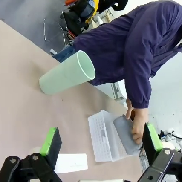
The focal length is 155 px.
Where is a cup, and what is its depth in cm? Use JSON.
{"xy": [66, 79], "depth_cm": 41.6}
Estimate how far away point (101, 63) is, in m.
0.788
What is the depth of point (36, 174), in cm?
8.4
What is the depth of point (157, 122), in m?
3.387
